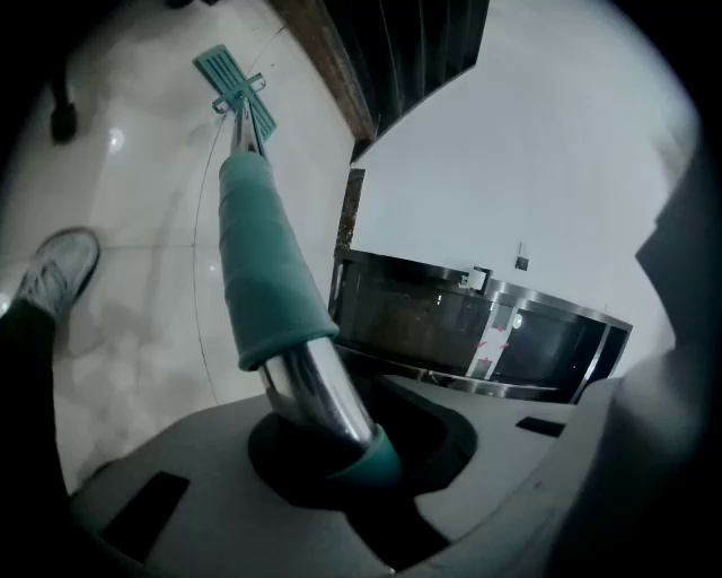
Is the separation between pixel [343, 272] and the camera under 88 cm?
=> Nope.
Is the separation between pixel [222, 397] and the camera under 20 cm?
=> Nope.
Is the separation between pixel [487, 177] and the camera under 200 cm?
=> Yep.
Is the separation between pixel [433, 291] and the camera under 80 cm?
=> Nope.
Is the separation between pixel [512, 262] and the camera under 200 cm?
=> Yep.
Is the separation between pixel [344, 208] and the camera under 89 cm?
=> Nope.
